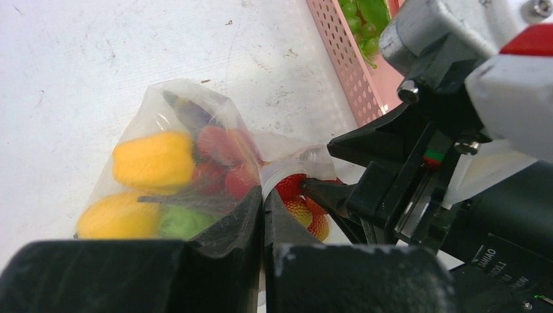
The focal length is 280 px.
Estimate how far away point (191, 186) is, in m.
0.265
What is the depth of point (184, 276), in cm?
3.7
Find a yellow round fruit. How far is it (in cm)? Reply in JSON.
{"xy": [118, 218], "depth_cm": 26.3}
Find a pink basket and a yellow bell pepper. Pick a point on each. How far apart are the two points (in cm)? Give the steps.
Pink basket: pixel (369, 84), depth: about 31.0 cm
Yellow bell pepper: pixel (152, 158), depth: about 27.8 cm
Offset across the image: about 23.9 cm
Depth offset = 31.0 - 27.8 = 3.2 cm
Total distance = sqrt(offset across the image^2 + depth offset^2) = sqrt(23.9^2 + 3.2^2) = 24.1 cm
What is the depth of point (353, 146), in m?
0.202
